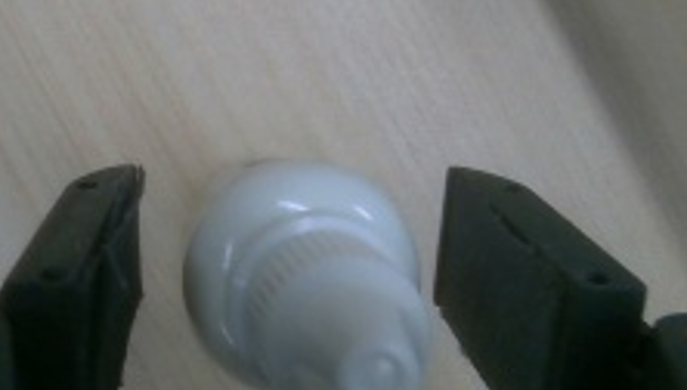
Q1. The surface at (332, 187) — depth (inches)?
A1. 3.9 inches

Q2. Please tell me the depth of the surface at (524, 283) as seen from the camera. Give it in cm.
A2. 8.3 centimetres

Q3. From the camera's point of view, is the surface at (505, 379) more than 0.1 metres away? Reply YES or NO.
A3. NO

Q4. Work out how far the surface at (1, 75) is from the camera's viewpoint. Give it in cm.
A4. 11.8 centimetres

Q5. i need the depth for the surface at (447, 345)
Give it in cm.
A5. 14.4 centimetres

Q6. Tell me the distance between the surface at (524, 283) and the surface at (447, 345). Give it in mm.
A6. 65 millimetres

